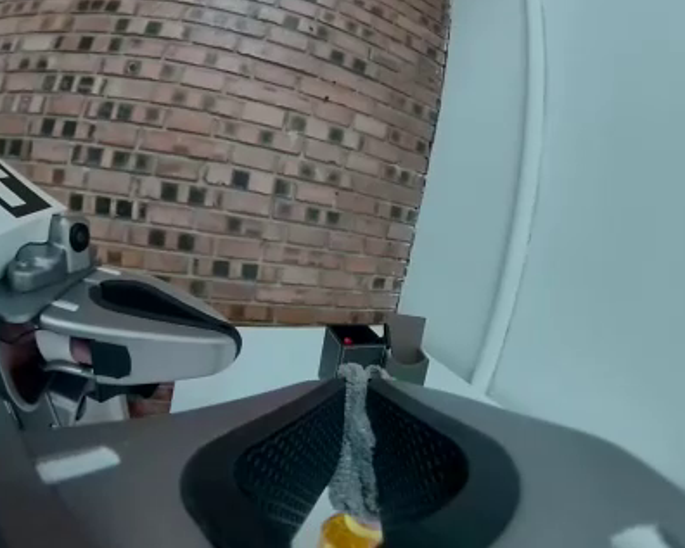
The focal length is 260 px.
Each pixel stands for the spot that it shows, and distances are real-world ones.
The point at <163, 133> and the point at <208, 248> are 31 cm apart.
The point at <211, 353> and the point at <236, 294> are 61 cm apart.
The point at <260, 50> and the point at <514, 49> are 67 cm apart.
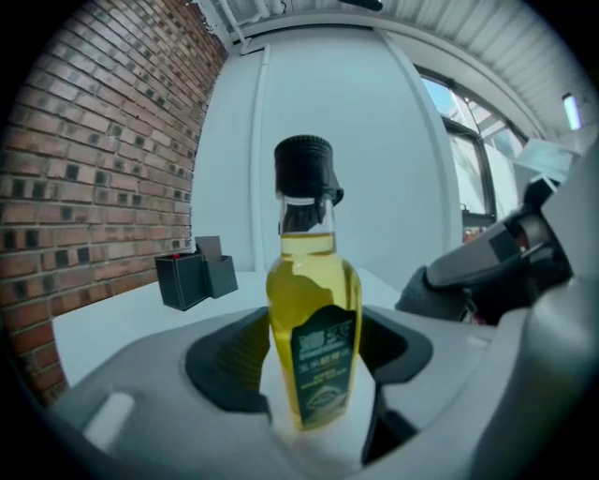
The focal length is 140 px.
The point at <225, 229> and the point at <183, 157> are 45 cm apart.
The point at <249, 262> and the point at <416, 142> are 94 cm apart.
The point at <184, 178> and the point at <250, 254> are 53 cm apart.
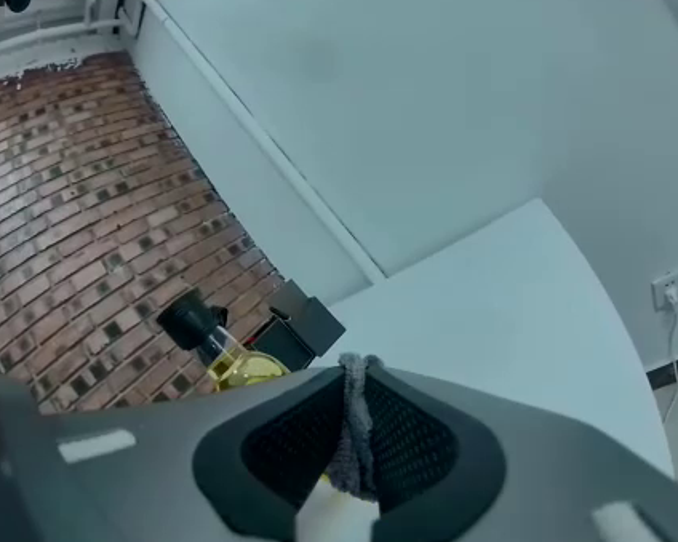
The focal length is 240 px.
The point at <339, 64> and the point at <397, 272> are 50 cm apart.
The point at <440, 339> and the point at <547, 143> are 37 cm apart.
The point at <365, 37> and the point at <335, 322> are 58 cm apart.
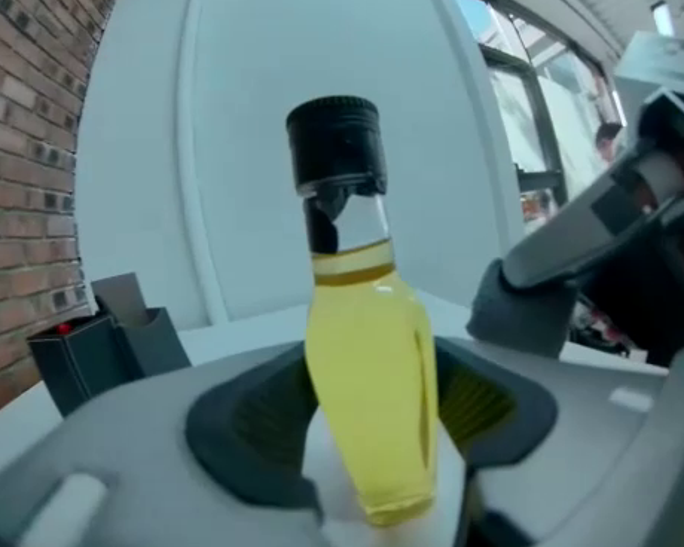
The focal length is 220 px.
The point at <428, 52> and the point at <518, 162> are 84 cm apart.
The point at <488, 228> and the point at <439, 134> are 33 cm apart.
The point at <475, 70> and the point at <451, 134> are 28 cm apart.
